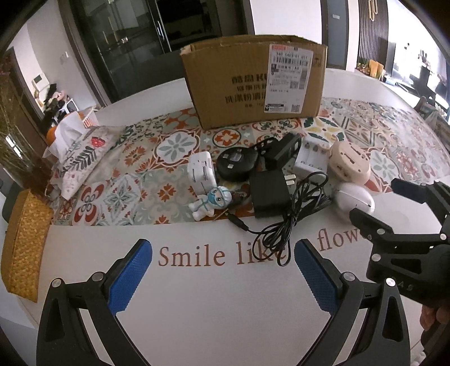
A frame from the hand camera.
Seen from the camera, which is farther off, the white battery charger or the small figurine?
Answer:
the white battery charger
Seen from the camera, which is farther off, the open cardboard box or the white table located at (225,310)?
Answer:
the open cardboard box
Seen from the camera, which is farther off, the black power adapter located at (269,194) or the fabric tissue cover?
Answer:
the fabric tissue cover
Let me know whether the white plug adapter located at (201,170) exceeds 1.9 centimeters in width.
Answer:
yes
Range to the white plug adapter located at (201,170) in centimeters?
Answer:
about 19.8 centimeters
